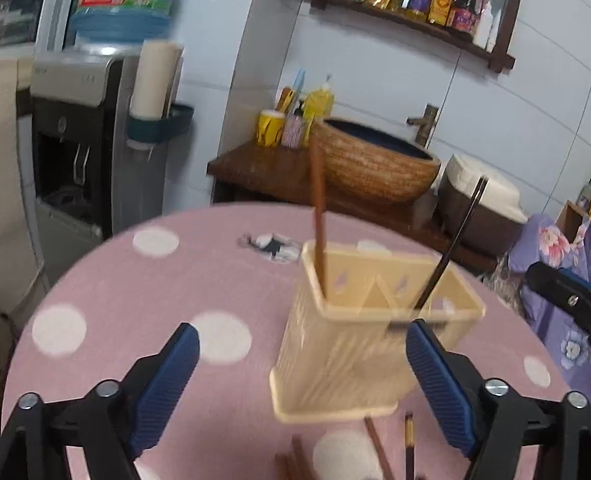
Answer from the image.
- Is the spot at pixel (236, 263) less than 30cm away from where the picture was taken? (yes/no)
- No.
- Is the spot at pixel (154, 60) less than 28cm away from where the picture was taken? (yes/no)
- No.
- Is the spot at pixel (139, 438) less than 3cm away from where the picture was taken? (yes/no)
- No.
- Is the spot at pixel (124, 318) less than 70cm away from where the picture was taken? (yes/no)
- Yes.
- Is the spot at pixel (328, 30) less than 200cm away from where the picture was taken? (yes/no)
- Yes.
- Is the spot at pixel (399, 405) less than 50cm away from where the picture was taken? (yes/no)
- Yes.
